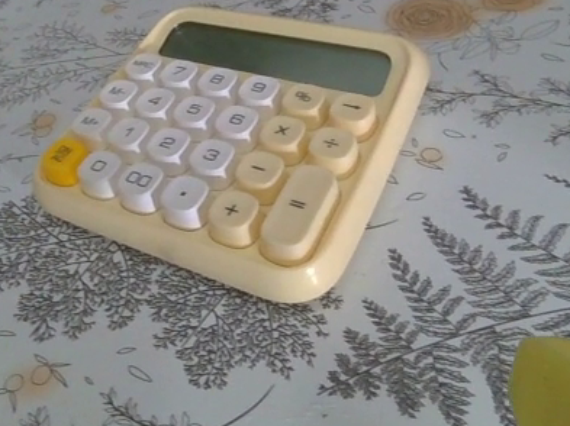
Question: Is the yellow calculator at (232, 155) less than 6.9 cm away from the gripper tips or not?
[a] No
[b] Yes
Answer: a

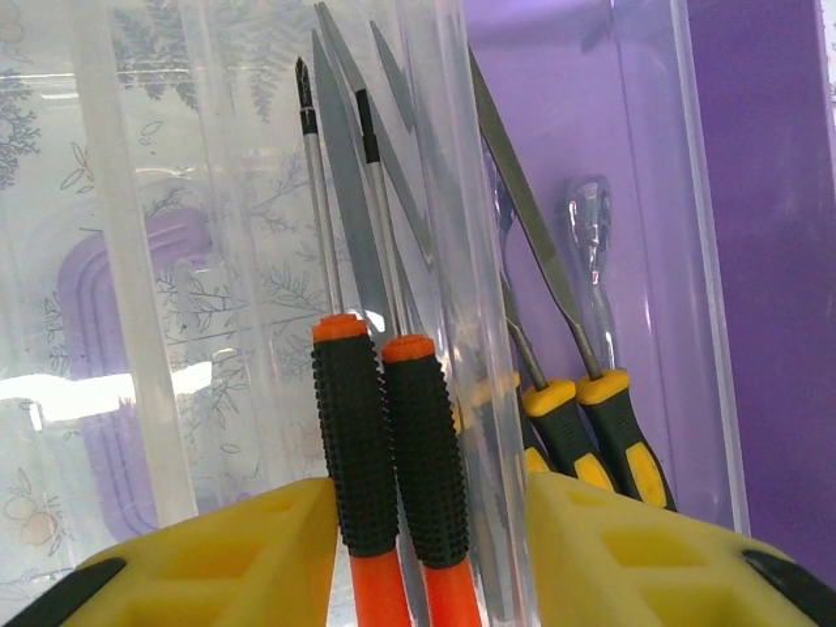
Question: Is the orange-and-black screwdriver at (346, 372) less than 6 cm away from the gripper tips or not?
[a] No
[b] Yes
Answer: b

